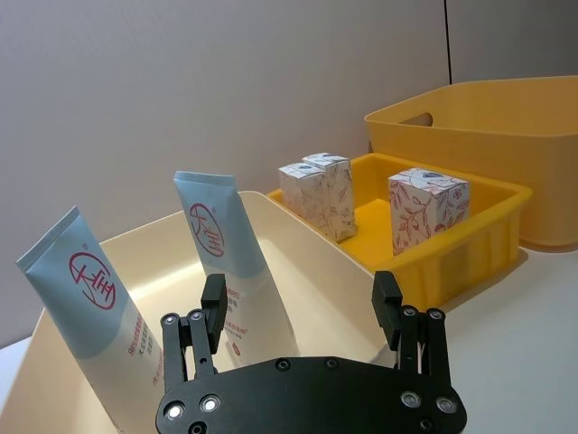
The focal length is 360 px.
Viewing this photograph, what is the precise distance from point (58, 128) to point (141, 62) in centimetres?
11.7

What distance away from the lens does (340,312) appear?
310 millimetres

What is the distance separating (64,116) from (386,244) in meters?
0.39

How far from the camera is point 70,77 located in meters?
0.38

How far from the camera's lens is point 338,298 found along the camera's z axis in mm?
309

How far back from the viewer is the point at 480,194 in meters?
0.35

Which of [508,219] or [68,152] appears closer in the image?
[508,219]

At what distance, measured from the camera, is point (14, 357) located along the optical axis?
1.326 feet

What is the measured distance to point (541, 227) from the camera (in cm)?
32.7

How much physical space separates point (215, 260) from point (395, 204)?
0.17 m

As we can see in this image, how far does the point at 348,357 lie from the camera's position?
11.09 inches

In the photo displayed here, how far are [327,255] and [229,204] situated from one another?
0.13 m

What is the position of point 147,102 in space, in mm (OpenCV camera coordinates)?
(-164, -135, 413)

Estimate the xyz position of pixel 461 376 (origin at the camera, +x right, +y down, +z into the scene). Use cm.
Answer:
(12.2, 11.1, 24.7)

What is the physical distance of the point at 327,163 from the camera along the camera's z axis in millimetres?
402

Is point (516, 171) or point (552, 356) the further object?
point (516, 171)

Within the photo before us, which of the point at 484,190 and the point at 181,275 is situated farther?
the point at 181,275

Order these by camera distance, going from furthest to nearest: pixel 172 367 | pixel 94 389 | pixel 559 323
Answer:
1. pixel 559 323
2. pixel 94 389
3. pixel 172 367

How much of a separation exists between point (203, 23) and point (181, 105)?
0.316 ft

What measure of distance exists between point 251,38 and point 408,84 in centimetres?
25.4

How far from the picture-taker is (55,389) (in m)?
0.28

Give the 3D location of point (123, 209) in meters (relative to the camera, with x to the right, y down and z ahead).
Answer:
(-0.204, -0.011, 0.438)

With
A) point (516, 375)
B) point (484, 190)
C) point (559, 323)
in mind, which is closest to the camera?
point (516, 375)
